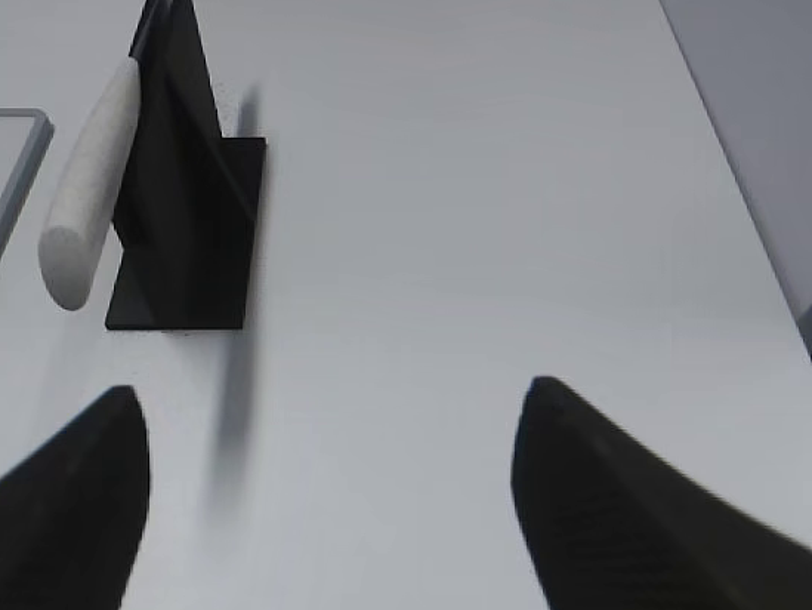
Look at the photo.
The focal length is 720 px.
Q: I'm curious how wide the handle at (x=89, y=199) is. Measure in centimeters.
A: 2.3
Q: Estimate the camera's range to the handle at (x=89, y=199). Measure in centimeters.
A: 27.2
